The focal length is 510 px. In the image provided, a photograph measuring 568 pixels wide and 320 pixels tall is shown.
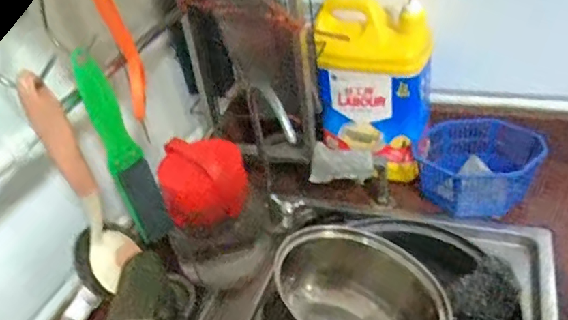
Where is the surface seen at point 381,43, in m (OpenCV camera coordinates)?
(0.130, -0.156, 0.679)

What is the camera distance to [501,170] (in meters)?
0.730

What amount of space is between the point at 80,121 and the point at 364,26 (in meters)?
0.387

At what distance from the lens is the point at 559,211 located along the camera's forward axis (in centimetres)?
66.9

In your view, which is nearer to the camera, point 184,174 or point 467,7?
point 184,174

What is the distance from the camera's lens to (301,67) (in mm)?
637

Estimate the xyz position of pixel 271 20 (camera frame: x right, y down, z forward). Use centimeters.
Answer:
(-1.6, -16.8, 61.1)

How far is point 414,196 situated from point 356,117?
0.447 ft

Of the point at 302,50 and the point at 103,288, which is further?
the point at 302,50

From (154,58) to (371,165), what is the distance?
31.6 centimetres

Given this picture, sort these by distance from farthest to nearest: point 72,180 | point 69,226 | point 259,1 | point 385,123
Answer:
point 385,123, point 259,1, point 69,226, point 72,180

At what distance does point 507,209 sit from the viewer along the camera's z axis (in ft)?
2.197

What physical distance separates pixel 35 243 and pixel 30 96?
0.528 ft

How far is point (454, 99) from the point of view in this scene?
77.6cm

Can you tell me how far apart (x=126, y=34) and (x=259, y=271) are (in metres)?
0.315

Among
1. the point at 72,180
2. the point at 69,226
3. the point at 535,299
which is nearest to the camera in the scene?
the point at 72,180

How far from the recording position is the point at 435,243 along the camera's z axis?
63.8 centimetres

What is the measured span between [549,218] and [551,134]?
0.145 m

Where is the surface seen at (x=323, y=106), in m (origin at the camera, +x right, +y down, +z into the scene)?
(0.057, -0.078, 0.730)

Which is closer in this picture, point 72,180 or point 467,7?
point 72,180

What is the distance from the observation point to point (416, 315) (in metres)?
0.550

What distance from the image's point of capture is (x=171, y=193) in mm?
549

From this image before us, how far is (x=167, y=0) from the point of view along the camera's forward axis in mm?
620
